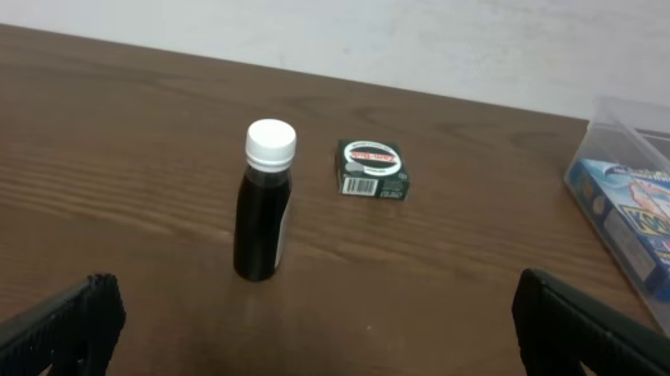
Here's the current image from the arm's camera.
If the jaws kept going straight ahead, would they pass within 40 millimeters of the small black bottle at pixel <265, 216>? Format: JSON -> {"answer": false}
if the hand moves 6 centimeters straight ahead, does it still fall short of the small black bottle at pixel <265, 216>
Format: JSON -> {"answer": true}
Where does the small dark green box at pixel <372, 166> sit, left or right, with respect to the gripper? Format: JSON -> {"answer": "right"}
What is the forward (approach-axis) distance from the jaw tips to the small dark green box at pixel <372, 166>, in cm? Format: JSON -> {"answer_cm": 26.8}
